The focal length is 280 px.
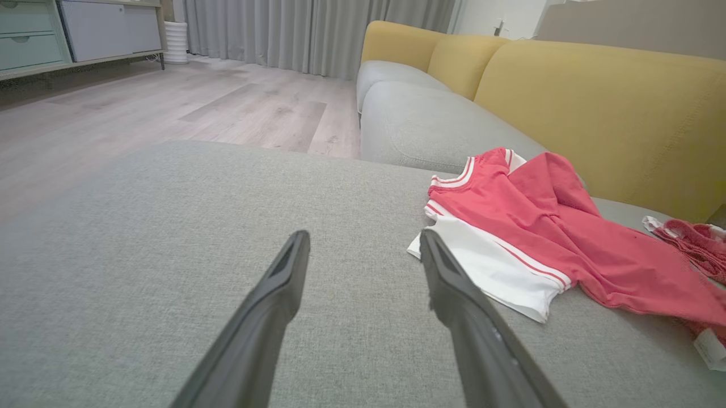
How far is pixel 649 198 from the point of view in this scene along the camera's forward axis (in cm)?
64.6

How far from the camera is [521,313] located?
0.236m

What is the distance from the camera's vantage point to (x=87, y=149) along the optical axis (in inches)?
42.01

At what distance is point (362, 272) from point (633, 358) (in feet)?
0.787

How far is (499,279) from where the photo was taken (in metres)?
0.256

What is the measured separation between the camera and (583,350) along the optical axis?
218mm

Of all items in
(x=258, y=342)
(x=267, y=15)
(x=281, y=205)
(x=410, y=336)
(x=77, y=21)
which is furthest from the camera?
(x=267, y=15)

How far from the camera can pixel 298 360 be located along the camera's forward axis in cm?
18.1

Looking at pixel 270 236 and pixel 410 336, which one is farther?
pixel 270 236

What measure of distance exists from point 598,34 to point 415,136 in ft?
3.766

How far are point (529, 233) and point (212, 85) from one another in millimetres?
2555

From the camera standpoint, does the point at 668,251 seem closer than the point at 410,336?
No

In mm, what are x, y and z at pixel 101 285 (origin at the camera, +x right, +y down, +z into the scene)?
(-197, 52, 200)

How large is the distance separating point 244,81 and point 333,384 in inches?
112.00

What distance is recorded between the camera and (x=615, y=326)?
24.0 centimetres

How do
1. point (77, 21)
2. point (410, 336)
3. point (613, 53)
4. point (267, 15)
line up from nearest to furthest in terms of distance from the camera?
point (410, 336), point (613, 53), point (77, 21), point (267, 15)

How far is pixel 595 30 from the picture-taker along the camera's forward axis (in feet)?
3.790

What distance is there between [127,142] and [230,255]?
1344mm

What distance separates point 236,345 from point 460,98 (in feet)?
4.908

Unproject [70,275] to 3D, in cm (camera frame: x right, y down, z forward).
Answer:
(-22.7, 4.7, 20.3)

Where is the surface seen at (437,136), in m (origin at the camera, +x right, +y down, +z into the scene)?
(0.193, -0.206, 0.718)

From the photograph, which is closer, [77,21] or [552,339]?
[552,339]

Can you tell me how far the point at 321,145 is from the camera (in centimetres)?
150.7
